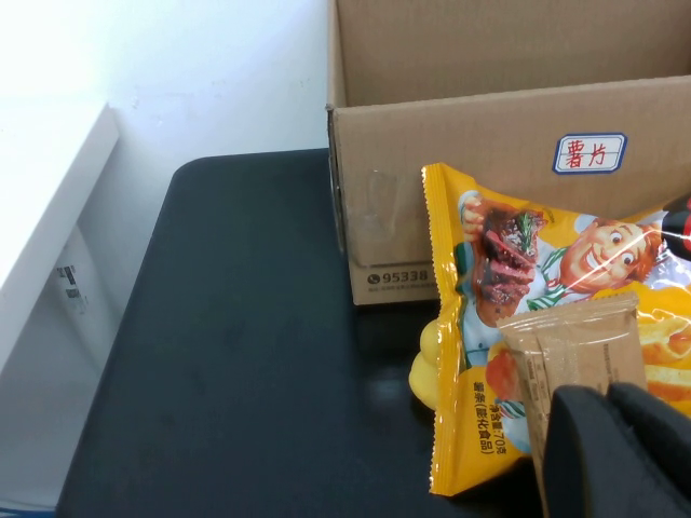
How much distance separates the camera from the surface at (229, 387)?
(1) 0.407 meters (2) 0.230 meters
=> 1
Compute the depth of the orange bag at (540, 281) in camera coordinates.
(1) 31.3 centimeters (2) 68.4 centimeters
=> 1
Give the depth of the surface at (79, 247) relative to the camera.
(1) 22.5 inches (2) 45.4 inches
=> 1
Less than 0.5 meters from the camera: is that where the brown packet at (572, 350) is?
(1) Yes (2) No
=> 1
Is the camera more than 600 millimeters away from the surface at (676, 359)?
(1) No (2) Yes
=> 1
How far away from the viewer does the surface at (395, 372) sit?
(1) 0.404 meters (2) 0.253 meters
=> 1
